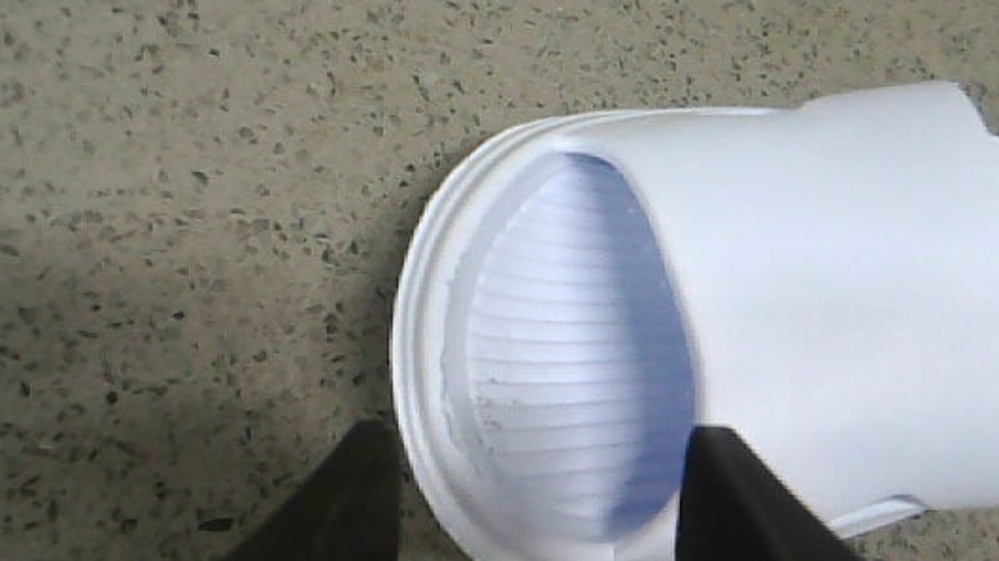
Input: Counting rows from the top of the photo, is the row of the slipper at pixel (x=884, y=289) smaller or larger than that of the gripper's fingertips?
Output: smaller
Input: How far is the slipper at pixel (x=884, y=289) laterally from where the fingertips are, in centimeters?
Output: right by 6.5 centimeters
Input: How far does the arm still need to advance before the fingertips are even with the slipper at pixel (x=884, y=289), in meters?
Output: 0.064 meters
